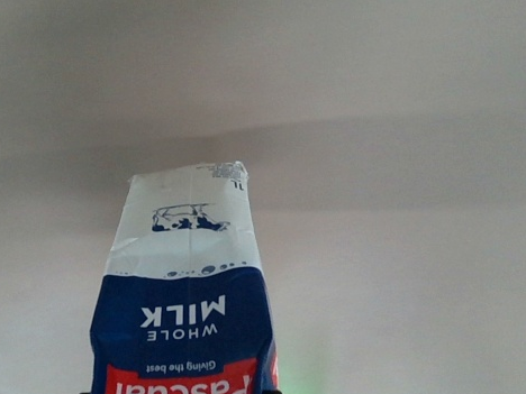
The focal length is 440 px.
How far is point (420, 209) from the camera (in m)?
0.357
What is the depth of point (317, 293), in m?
0.437
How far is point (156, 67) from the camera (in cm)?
29.0
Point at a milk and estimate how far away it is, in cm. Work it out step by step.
Position in the image: (182, 338)
Edges: (90, 335), (274, 348)
Size in pixels = √((274 − 90)² + (348 − 335)²) = 184 px
Real size ≈ 6.4 cm
Depth = focal length × real size / size in pixels = 440 × 6.4 / 184 = 15.3 cm
